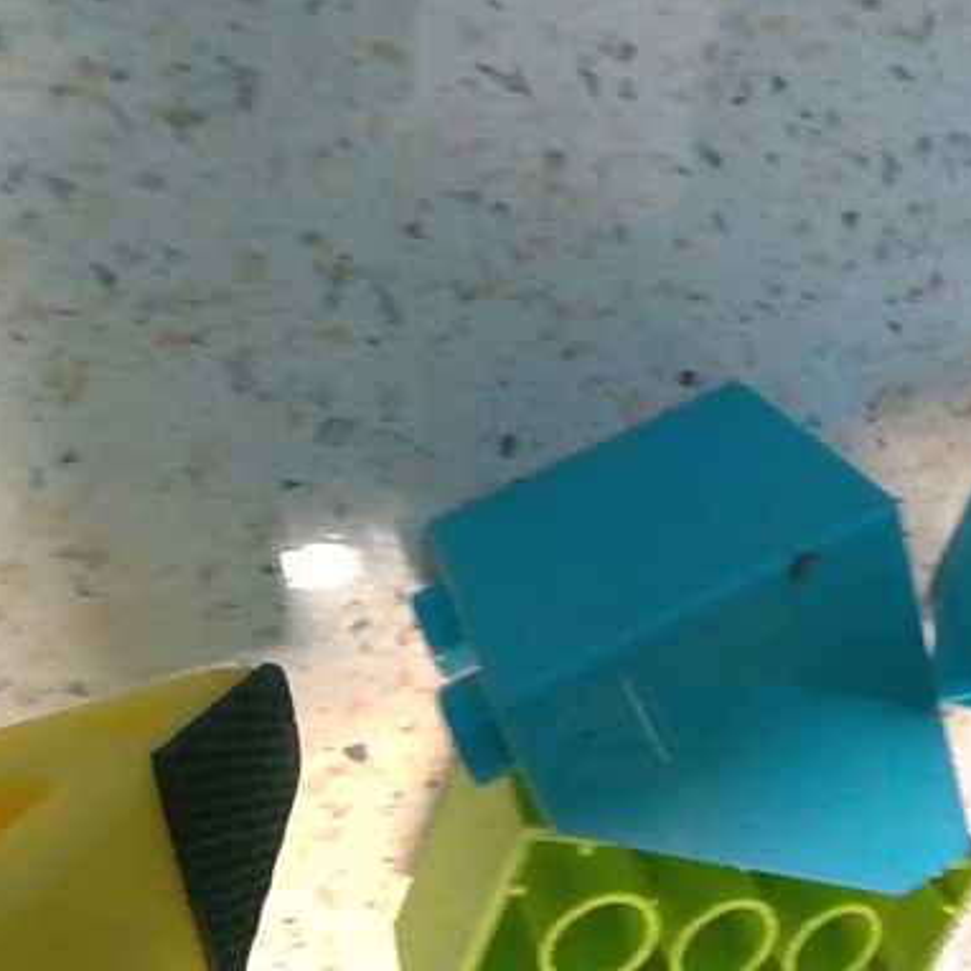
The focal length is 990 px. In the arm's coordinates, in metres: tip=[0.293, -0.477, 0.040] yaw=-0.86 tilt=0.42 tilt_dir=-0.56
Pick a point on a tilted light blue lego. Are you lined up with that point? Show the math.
Tilted light blue lego: pixel (690, 629)
Spot straight below the gripper: (651, 723)
Offset right in the picture ≈ 0.003 m
Offset up in the picture ≈ 0.011 m
Picture right, in the arm's axes = (cos(yaw), sin(yaw)) = (cos(-0.86), sin(-0.86)) = (0.652, -0.758)
Picture up, in the arm's axes = (-sin(yaw), cos(yaw)) = (0.758, 0.652)
Move = offset right · picture right + offset up · picture up = 0.003 · (0.652, -0.758) + 0.011 · (0.758, 0.652) = (0.010, 0.005) m
Goal = tip + move = (0.293, -0.477) + (0.010, 0.005) = (0.303, -0.472) m
Length of the move = √(0.010² + 0.005²) = 0.011 m
Lined up (within 0.02 m)? 0.011 < 0.02, so yes
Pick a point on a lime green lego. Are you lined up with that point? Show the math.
Lime green lego: pixel (639, 918)
Spot straight below the gripper: (651, 723)
Offset right in the picture ≈ 0.001 m
Offset up in the picture ≈ -0.028 m
Picture right, in the arm's axes = (cos(yaw), sin(yaw)) = (cos(-0.86), sin(-0.86)) = (0.652, -0.758)
Picture up, in the arm's axes = (-sin(yaw), cos(yaw)) = (0.758, 0.652)
Move = offset right · picture right + offset up · picture up = 0.001 · (0.652, -0.758) + (-0.028) · (0.758, 0.652) = (-0.021, -0.019) m
Goal = tip + move = (0.293, -0.477) + (-0.021, -0.019) = (0.272, -0.496) m
Length of the move = √((-0.021)² + (-0.019)²) = 0.028 m
Lined up (within 0.02 m)? 0.028 ≥ 0.02, so no
